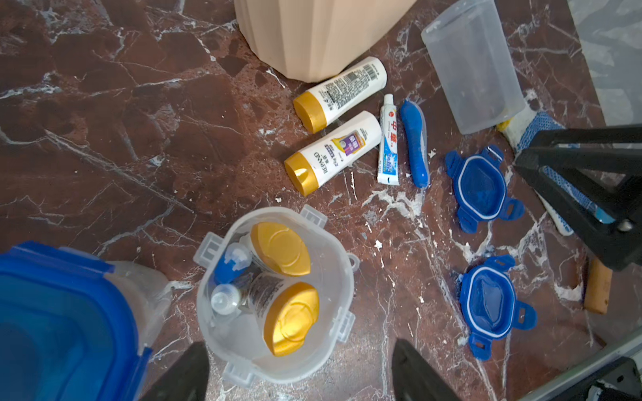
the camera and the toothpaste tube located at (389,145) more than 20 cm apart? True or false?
True
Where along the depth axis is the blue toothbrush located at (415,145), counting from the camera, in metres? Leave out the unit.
0.345
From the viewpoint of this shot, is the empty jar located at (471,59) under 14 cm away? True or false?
False
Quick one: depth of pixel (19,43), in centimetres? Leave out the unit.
21.7
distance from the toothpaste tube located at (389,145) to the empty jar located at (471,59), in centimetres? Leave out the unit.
14.1
